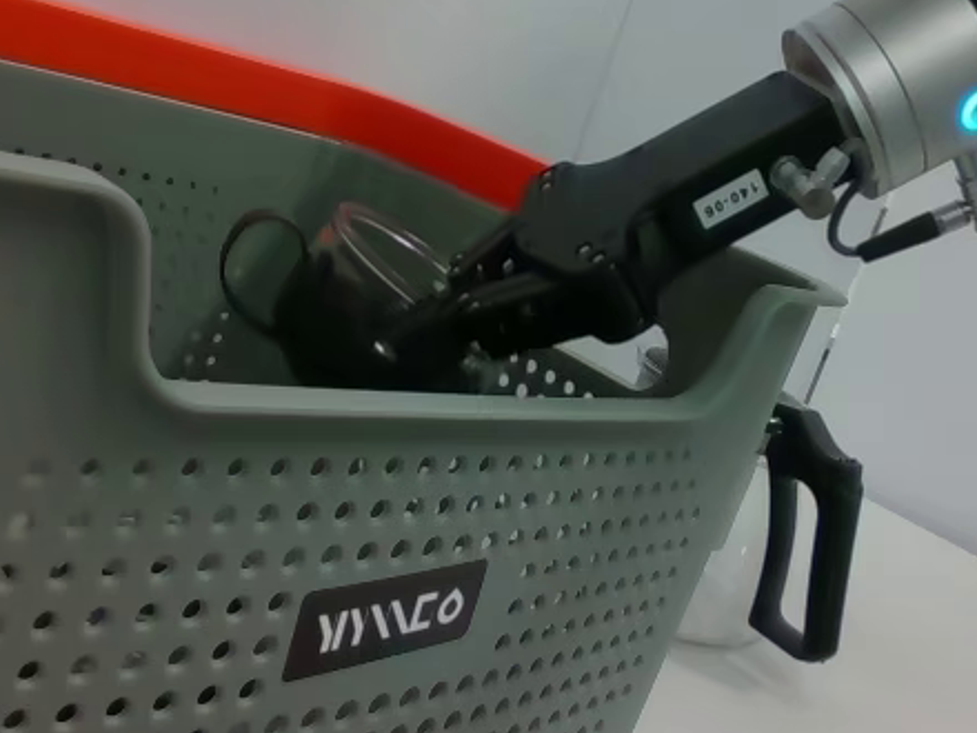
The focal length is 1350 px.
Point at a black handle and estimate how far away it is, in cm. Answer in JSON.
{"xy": [802, 454], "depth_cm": 59.9}
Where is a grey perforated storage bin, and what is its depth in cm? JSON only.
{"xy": [81, 531], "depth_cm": 24.6}
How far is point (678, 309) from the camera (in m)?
0.48
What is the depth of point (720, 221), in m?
0.41
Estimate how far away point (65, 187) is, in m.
0.21
